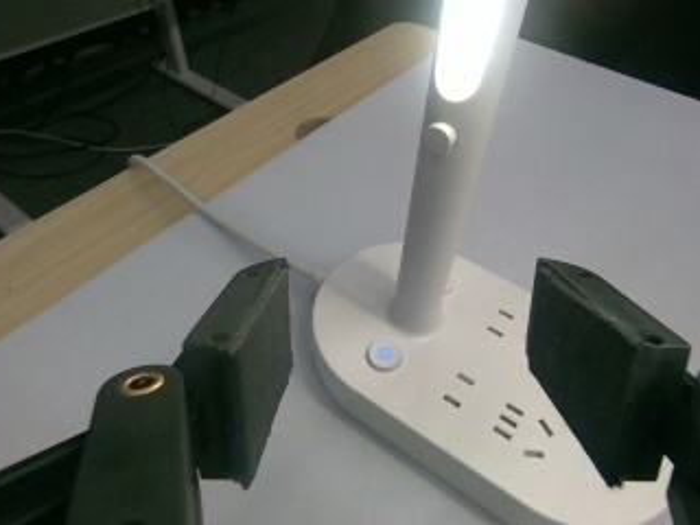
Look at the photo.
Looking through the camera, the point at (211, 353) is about seven centimetres away.
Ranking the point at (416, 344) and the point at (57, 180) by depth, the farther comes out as the point at (57, 180).
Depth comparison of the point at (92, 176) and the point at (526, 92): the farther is the point at (92, 176).
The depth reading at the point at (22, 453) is twenty-two centimetres.
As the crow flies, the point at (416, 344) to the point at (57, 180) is one hundred fifty-six centimetres.
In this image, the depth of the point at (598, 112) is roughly forty-two centimetres.
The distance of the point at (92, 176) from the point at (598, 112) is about one hundred forty-seven centimetres.
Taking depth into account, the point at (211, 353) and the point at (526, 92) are forty-four centimetres apart.
